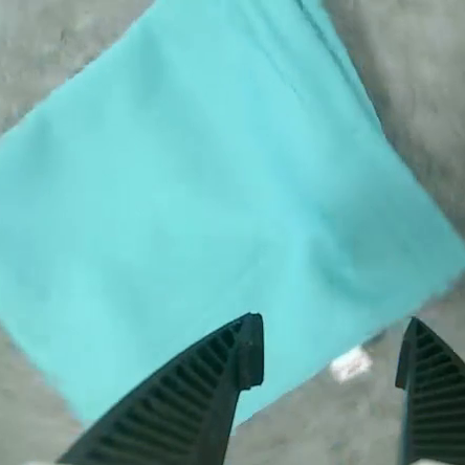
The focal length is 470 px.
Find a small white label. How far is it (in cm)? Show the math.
Location: (350, 367)
Endpoints: (331, 374), (368, 356)
Size in pixels = sqrt((368 - 331)^2 + (374 - 356)^2) = 41 px
Actual size ≈ 1.8 cm
Depth = focal length * actual size / size in pixels = 470 * 1.8 / 41 = 20.6 cm
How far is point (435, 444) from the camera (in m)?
0.09
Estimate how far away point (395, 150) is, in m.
0.20
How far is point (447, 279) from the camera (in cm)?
19.9
